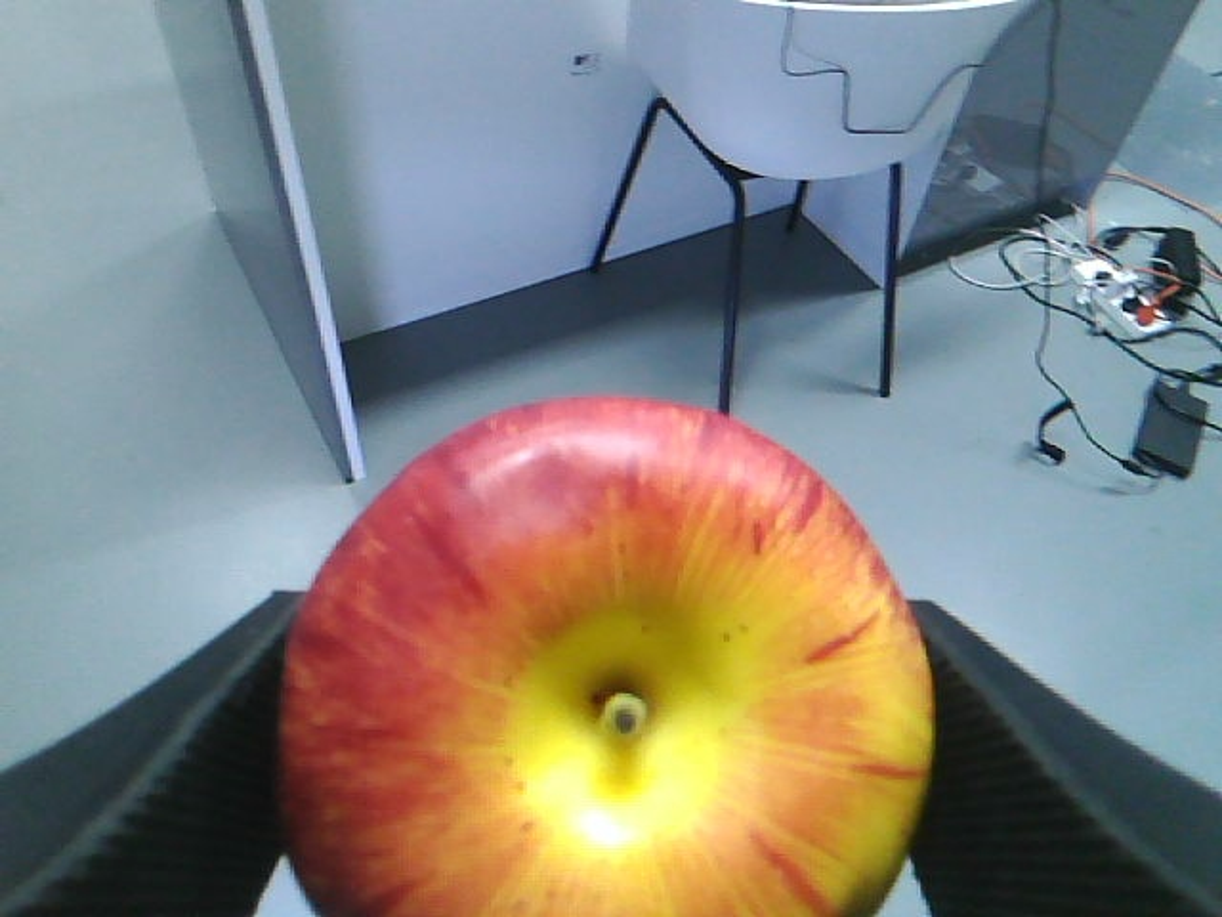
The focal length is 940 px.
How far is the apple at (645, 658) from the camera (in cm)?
10.2
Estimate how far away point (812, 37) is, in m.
1.168
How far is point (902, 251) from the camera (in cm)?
192.9
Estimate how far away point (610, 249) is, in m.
1.931
